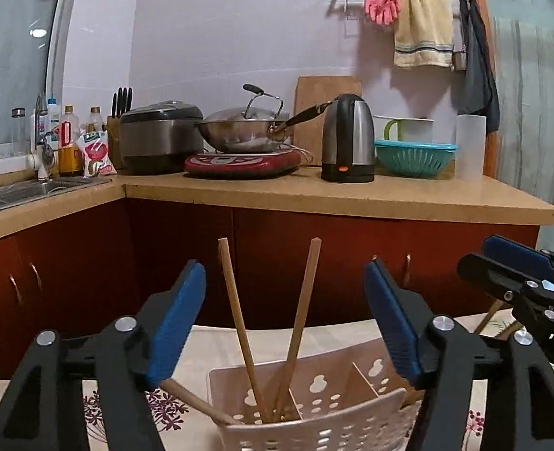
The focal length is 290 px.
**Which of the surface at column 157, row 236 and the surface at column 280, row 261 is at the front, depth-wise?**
The surface at column 280, row 261, by the look of it.

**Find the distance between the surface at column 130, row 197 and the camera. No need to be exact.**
Around 769 mm.

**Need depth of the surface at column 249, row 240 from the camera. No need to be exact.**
690 mm.

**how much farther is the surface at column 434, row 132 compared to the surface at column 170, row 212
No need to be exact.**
Just about 228 mm.

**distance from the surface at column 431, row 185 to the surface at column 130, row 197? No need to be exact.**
Somewhere around 835 mm.

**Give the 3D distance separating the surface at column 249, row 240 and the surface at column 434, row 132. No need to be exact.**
About 823 mm apart.

